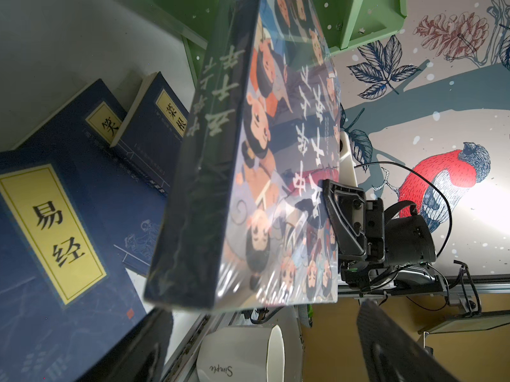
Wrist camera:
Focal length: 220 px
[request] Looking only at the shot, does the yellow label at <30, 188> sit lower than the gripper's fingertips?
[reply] No.
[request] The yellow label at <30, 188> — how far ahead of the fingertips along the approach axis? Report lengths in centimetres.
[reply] Approx. 7.0 centimetres.
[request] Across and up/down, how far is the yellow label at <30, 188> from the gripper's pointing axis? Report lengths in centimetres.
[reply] Left 15.6 centimetres, up 2.1 centimetres.
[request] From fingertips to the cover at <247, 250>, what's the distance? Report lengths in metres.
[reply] Approx. 0.034 metres.
